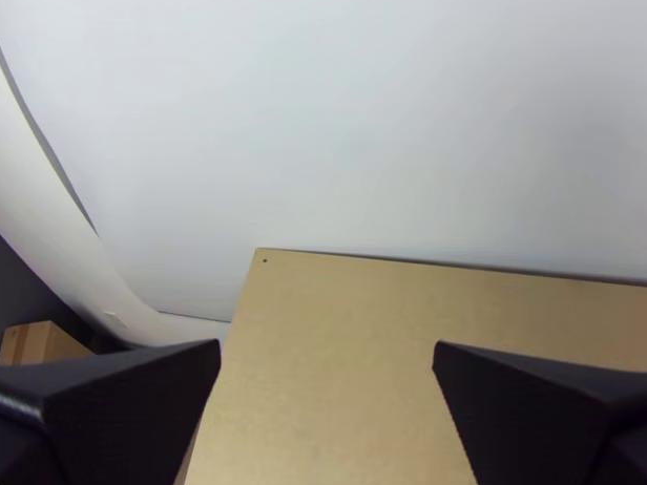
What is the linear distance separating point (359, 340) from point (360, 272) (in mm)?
126

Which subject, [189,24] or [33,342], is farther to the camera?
[33,342]

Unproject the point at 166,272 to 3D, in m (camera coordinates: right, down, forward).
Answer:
(-0.366, 0.068, 0.793)

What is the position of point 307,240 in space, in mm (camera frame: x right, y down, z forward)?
(-28, -3, 628)

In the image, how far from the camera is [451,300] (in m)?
0.558

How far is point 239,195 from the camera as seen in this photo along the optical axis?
563mm

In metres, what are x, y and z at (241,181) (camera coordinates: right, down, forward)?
(-0.125, -0.094, 0.538)

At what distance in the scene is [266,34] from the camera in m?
0.350

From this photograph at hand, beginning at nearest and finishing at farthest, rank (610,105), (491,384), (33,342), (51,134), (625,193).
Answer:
(491,384) < (610,105) < (625,193) < (51,134) < (33,342)

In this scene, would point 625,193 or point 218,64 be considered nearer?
point 218,64

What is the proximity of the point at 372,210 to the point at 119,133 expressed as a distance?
0.415m

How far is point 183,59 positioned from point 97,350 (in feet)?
4.642

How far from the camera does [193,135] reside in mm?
477

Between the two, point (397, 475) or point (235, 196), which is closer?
point (397, 475)

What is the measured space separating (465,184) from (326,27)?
0.283 metres

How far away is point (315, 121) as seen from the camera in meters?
0.437

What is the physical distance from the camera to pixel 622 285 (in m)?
0.541

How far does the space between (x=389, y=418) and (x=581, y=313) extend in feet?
1.285

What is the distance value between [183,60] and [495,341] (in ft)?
1.936

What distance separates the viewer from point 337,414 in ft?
1.494

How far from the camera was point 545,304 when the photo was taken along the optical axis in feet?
1.757

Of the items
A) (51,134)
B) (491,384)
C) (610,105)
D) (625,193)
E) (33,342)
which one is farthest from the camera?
(33,342)

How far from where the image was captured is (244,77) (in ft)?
1.305
